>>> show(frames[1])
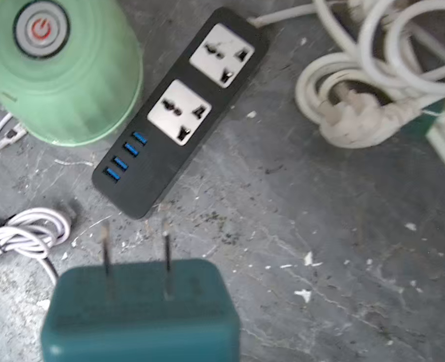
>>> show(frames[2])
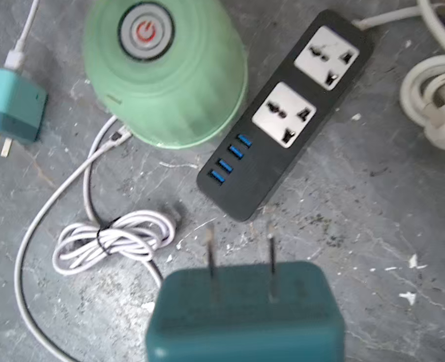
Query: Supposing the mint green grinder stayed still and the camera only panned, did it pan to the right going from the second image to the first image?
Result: yes
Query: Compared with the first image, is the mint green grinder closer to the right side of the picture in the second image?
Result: yes
